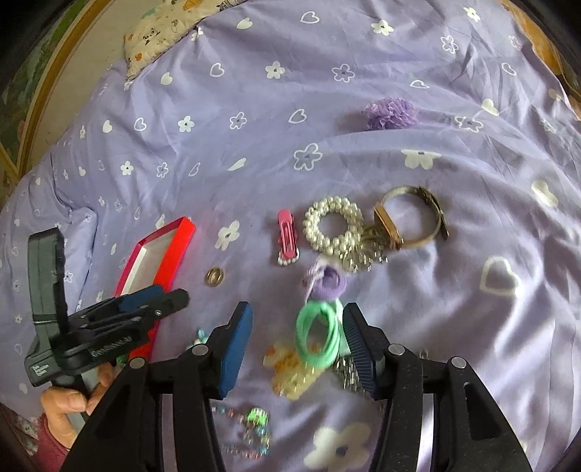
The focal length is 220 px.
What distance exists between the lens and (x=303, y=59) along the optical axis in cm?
32.7

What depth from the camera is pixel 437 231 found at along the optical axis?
0.15m

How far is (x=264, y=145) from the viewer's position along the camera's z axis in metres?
0.36

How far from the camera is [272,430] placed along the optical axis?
118 mm

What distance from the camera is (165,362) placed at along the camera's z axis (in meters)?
0.07

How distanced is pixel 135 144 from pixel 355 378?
683 millimetres

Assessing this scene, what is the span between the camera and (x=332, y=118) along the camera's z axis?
0.32 metres

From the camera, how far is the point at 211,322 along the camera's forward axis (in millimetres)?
209

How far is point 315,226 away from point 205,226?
0.623 ft

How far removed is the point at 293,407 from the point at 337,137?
0.985ft

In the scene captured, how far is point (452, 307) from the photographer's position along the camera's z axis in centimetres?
11.8

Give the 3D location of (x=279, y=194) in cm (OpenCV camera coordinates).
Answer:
(-2.0, -6.6, 26.8)

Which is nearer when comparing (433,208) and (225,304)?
(433,208)

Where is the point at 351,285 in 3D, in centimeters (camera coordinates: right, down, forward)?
(4.4, 2.8, 16.8)

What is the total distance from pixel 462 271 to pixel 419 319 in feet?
0.16

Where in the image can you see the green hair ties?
(319, 334)

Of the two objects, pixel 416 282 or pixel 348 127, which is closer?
pixel 416 282
